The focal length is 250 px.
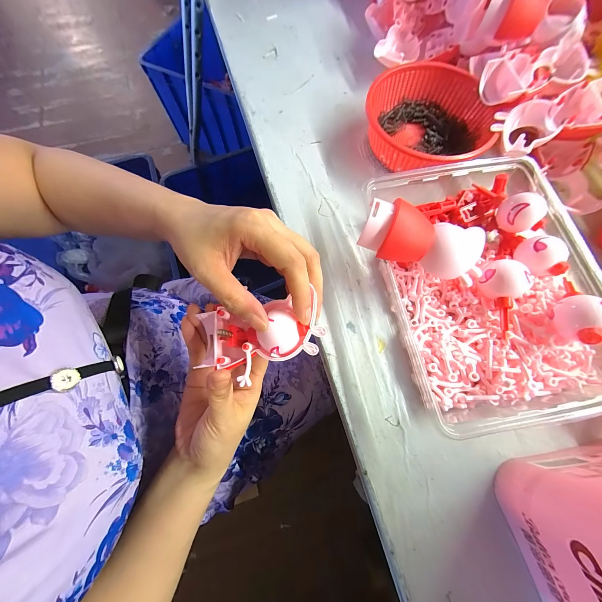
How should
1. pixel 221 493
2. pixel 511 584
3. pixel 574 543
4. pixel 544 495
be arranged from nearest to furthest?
pixel 574 543, pixel 544 495, pixel 511 584, pixel 221 493

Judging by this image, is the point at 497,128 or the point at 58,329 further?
the point at 497,128

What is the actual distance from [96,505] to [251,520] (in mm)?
793

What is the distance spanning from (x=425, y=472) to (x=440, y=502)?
0.89 inches

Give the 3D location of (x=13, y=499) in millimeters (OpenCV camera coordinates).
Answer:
(-165, 114, 146)

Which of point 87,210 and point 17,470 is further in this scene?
point 87,210

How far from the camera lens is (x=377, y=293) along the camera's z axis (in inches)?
9.82

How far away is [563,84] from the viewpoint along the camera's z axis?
245mm

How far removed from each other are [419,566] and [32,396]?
0.296 metres

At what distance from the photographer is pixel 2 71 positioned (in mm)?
1480

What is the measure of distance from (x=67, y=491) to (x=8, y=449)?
0.044m

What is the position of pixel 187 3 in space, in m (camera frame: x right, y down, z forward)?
(-0.220, -0.577, 0.492)

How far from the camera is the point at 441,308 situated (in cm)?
22.9

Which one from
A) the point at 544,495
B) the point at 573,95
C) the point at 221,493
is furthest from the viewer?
the point at 221,493

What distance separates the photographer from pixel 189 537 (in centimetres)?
23.8

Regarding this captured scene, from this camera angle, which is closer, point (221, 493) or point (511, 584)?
point (511, 584)

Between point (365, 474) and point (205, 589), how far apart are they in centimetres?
92.0

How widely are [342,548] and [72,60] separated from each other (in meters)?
2.829

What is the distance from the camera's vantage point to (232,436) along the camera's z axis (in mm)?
216

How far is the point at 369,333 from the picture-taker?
236 mm

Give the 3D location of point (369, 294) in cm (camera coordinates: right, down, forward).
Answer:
(6.7, -0.6, 24.8)

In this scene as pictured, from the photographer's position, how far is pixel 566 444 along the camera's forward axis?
0.209 metres

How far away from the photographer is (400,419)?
0.215m
